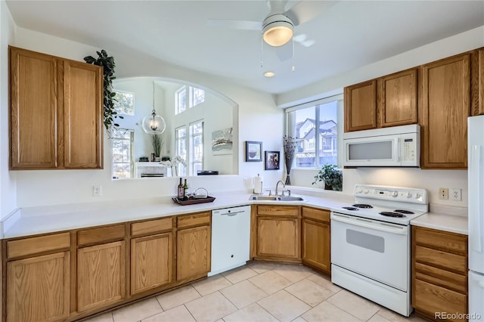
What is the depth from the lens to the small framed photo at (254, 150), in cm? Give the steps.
Edges: (253, 141), (253, 161)
True size across the line of sight ~ 35.4 cm
Apparent size = 161 - 141 = 20 px
Focal length ~ 220 px
Distance from the camera = focal length * true size / apparent size = 220 * 35.4 / 20 = 389.4 cm
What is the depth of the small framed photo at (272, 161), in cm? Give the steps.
Edges: (272, 150), (272, 170)
True size across the line of sight ~ 35.1 cm
Apparent size = 170 - 150 = 20 px
Distance from the camera = focal length * true size / apparent size = 220 * 35.1 / 20 = 386.1 cm
